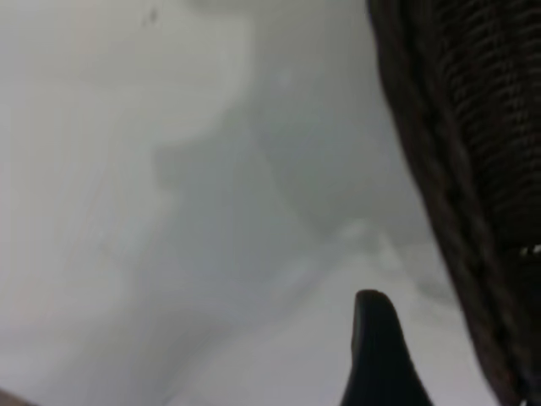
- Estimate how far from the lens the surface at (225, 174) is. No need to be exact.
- 252 mm
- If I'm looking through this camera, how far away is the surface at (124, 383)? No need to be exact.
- 283 mm
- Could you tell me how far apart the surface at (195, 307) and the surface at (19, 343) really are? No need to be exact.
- 95 mm
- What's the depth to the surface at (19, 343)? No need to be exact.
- 275 mm
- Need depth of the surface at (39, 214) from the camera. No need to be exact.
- 256 mm
